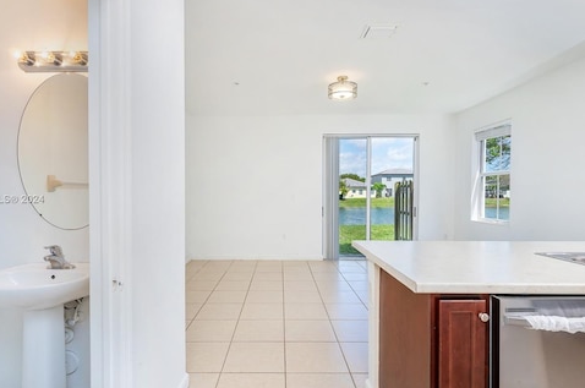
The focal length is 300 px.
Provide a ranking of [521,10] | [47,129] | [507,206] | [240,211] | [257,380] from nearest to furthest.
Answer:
1. [47,129]
2. [257,380]
3. [521,10]
4. [507,206]
5. [240,211]

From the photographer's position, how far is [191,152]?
17.4 ft

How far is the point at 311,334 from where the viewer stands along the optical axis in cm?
255

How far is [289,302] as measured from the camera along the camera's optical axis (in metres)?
3.28

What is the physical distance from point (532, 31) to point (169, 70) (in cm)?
299

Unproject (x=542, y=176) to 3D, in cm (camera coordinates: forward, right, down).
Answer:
(372, 292, -20)

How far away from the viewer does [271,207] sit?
210 inches

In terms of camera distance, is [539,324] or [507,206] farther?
[507,206]

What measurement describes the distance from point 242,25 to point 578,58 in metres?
3.36

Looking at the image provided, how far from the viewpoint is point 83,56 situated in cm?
156

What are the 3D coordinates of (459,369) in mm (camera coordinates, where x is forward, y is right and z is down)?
(1017, 545, 576)

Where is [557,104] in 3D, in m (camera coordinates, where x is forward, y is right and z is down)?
(3.53, 2.91, -0.98)

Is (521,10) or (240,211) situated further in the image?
(240,211)

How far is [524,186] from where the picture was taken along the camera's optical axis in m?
4.01

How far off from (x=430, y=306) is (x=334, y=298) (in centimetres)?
258

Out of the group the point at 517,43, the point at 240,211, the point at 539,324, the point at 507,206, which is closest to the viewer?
the point at 539,324

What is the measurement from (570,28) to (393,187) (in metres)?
3.30

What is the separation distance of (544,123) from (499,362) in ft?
12.3

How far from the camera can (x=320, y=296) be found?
3.52 m

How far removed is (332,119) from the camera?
539 centimetres

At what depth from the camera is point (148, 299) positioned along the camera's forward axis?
133 cm

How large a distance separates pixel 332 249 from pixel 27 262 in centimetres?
442

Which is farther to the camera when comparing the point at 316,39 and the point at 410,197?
the point at 410,197
